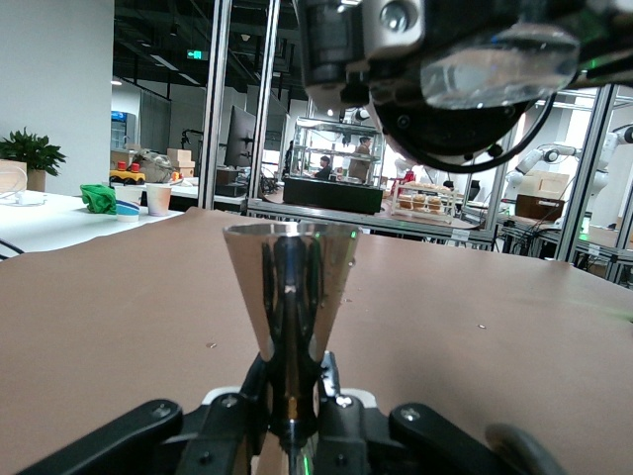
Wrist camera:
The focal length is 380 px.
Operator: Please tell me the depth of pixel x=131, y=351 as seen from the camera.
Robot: 349 millimetres.
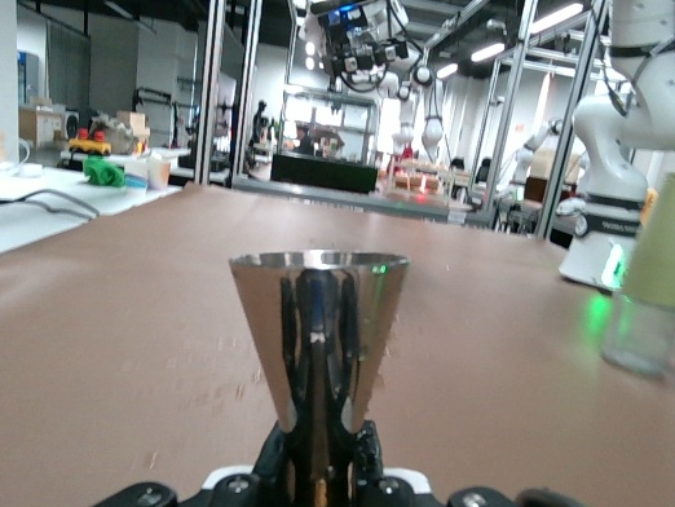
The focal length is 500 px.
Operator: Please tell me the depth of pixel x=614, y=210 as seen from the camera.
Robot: 978 millimetres.
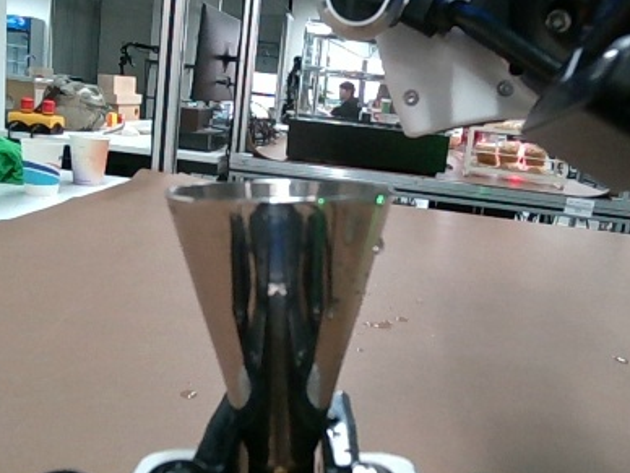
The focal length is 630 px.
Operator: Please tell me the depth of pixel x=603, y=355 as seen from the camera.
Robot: 548 millimetres.
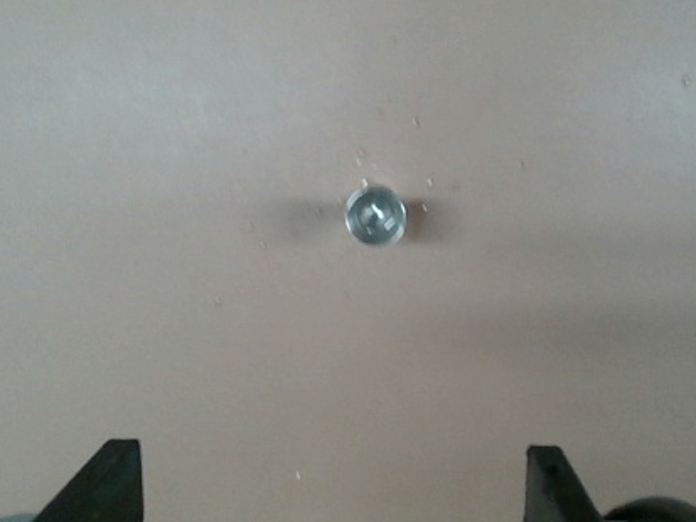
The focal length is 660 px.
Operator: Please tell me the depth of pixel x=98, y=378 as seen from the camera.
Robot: 688 millimetres.
